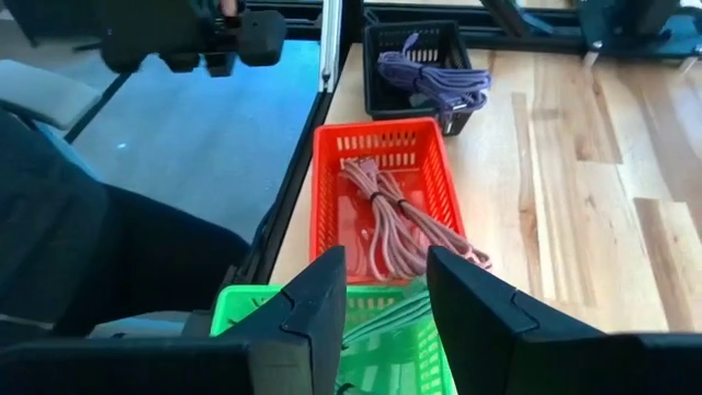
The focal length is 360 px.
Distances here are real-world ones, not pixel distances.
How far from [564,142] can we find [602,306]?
177 millimetres

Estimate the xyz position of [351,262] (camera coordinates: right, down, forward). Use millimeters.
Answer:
(-5, 57, 315)

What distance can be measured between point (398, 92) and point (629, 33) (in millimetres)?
293

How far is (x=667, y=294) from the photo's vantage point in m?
0.281

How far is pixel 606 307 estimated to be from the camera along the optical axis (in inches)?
10.98

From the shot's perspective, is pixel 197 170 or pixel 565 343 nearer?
pixel 565 343

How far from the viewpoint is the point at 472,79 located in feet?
1.036

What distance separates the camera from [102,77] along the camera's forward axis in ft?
6.422

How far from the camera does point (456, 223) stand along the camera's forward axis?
26.5 cm

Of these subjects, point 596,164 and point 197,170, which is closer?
point 596,164

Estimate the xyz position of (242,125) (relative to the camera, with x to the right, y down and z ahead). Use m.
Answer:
(-0.534, -0.341, 1.661)

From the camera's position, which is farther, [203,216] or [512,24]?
[203,216]

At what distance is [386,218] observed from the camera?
10.72 inches

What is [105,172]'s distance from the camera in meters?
1.568

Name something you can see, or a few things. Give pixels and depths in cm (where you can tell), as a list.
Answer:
- green basket (247, 307)
- red basket (377, 192): 29.8 cm

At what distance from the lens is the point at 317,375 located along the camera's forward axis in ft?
0.213

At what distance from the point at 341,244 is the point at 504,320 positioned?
268mm

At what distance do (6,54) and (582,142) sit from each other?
121.34 inches
